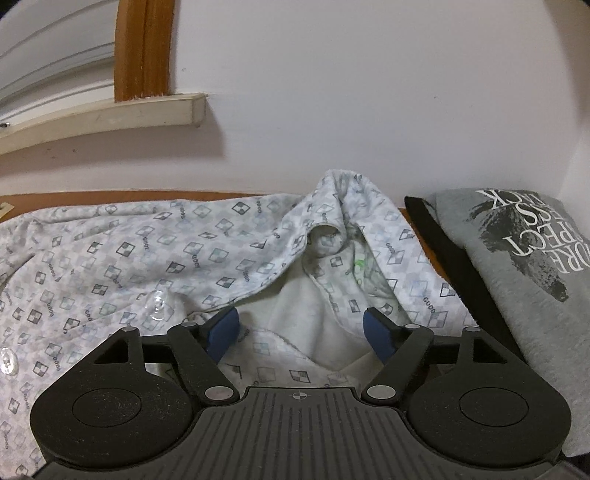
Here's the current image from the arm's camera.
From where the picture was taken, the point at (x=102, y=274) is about 0.16 metres away.
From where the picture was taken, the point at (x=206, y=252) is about 0.18 metres away.
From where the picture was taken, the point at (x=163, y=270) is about 0.17 metres away.
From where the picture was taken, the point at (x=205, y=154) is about 0.28 metres away.
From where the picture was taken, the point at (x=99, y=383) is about 0.05 metres away.
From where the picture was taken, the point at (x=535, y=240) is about 0.21 metres away.
